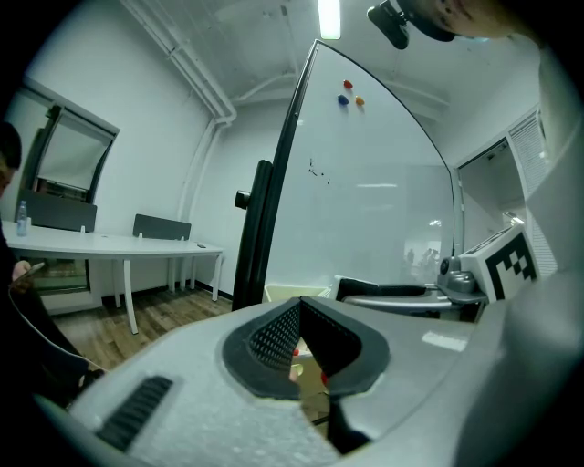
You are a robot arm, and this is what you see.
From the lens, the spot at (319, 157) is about 8.4 inches away.
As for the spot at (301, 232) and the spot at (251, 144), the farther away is the spot at (251, 144).
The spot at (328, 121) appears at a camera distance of 8.7 inches.
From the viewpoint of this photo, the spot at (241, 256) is 6.5 inches away.
